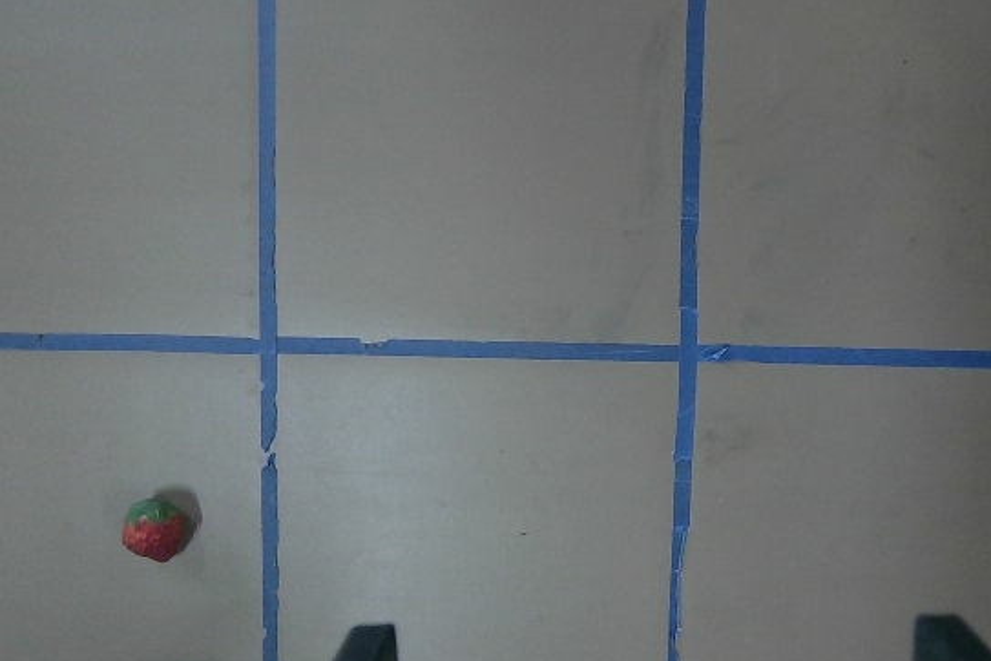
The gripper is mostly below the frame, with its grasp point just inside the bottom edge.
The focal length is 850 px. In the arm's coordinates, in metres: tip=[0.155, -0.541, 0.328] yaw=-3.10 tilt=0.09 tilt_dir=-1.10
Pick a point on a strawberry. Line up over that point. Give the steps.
Strawberry: at (156, 532)
Spot straight below the gripper: (636, 423)
Offset right in the picture ~ -0.272 m
Offset up in the picture ~ -0.055 m
Picture right, in the arm's axes = (cos(yaw), sin(yaw)) = (cos(-3.10), sin(-3.10)) = (-0.999, -0.042)
Picture up, in the arm's axes = (-sin(yaw), cos(yaw)) = (0.042, -0.999)
Move = offset right * picture right + offset up * picture up = -0.272 * (-0.999, -0.042) + (-0.055) * (0.042, -0.999) = (0.269, 0.066) m
New position = tip + move = (0.155, -0.541) + (0.269, 0.066) = (0.424, -0.475) m
Length of the move = sqrt(0.269**2 + 0.066**2) = 0.277 m
Lined up to begin with (within 0.02 m)? 0.277 >= 0.02, so no
